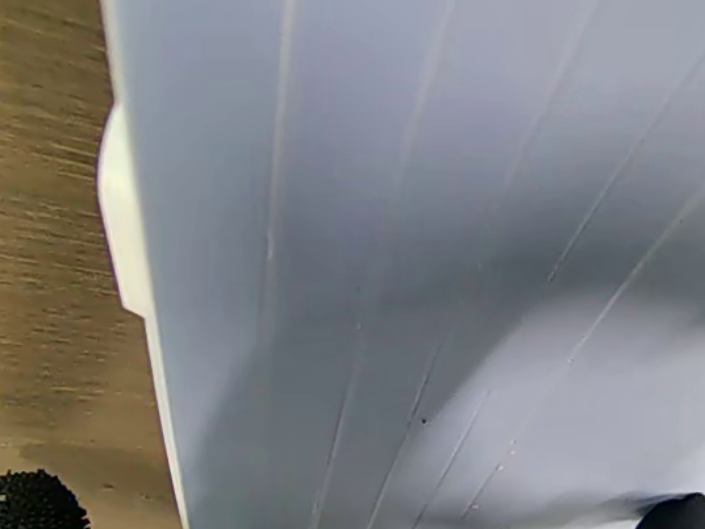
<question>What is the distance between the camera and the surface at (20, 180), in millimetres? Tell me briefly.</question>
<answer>From where the picture was taken, the surface at (20, 180) is about 90 mm away.</answer>
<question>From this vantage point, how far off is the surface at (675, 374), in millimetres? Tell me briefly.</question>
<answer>The depth of the surface at (675, 374) is 102 mm.</answer>
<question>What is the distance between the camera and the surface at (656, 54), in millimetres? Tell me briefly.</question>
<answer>From where the picture was taken, the surface at (656, 54) is about 64 mm away.</answer>
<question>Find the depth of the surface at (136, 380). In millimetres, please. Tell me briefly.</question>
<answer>In camera coordinates, the surface at (136, 380) has a depth of 125 mm.</answer>
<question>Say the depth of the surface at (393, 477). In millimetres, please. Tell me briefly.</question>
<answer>Relative to the camera, the surface at (393, 477) sits at a depth of 119 mm.</answer>
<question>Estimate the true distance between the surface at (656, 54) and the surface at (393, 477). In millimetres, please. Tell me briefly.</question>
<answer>Taking depth into account, the surface at (656, 54) and the surface at (393, 477) are 80 mm apart.</answer>
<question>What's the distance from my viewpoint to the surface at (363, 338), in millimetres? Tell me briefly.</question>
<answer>The camera is separated from the surface at (363, 338) by 93 mm.</answer>
